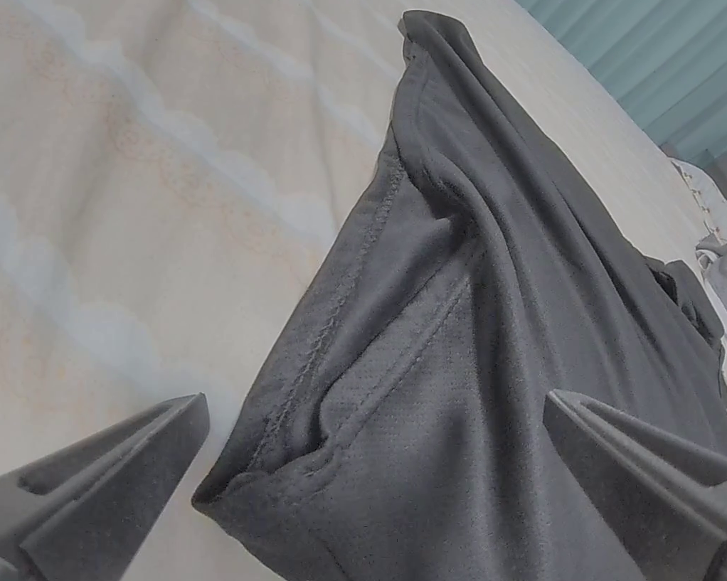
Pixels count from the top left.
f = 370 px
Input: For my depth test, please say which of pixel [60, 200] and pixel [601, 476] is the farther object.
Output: pixel [60, 200]
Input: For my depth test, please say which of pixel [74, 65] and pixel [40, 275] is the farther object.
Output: pixel [74, 65]
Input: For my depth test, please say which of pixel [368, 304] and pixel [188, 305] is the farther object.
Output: pixel [368, 304]
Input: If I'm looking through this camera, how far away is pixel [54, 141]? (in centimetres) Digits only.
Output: 9.4
